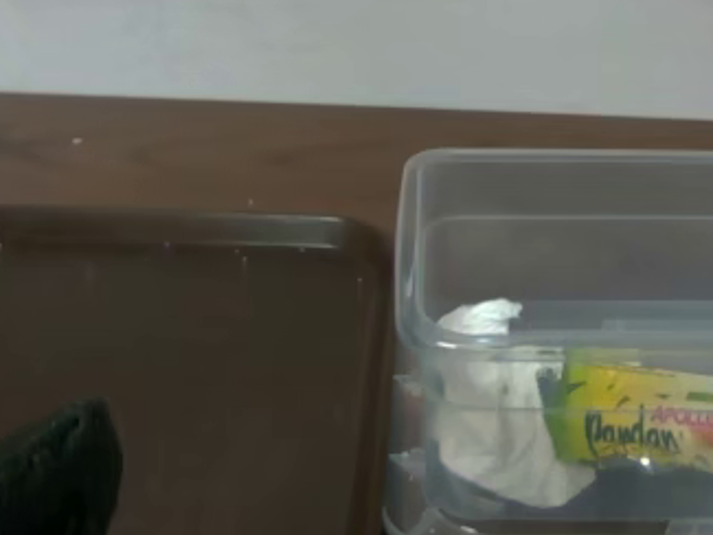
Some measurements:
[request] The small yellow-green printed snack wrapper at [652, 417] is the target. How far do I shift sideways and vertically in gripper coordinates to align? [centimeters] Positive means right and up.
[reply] (+8.2, -13.7)
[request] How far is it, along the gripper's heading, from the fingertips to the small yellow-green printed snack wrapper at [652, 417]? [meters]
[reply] 0.162
